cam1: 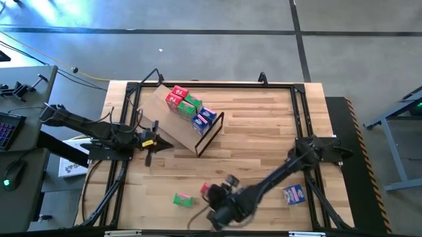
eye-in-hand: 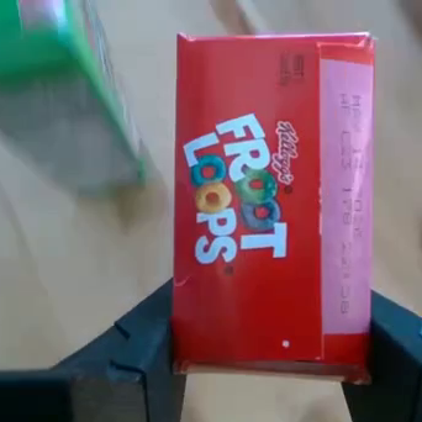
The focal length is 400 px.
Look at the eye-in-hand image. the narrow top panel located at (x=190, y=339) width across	3.8 centimetres
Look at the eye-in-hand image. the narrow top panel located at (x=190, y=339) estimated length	6.4 centimetres
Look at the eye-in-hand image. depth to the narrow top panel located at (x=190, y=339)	7.3 centimetres
